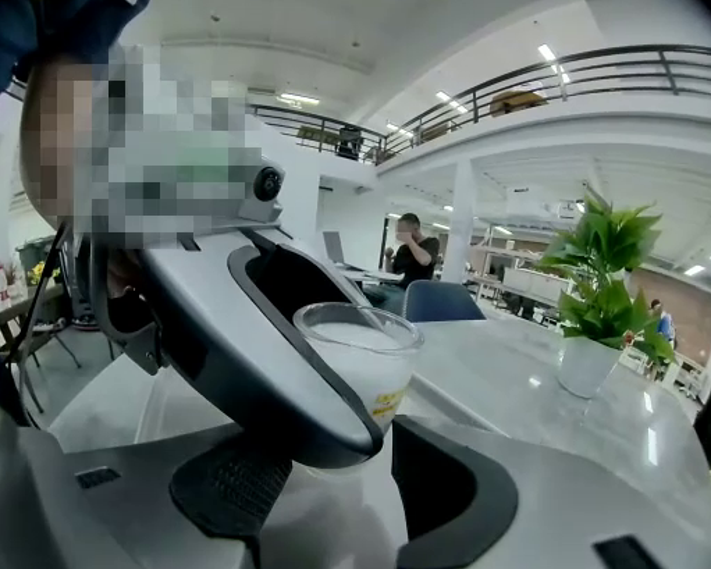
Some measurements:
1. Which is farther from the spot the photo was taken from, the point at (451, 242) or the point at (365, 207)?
The point at (365, 207) is the more distant one.
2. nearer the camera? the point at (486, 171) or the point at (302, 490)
Should be the point at (302, 490).
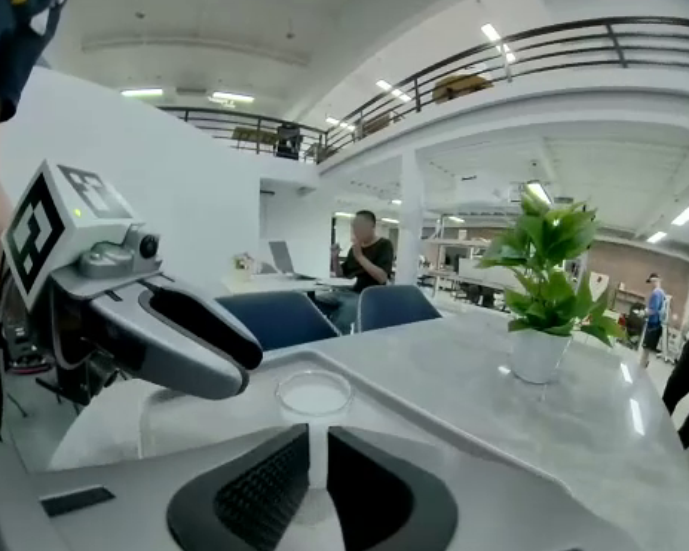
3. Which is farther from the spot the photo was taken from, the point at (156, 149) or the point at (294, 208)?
The point at (294, 208) is the more distant one.
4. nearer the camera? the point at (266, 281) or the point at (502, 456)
Should be the point at (502, 456).
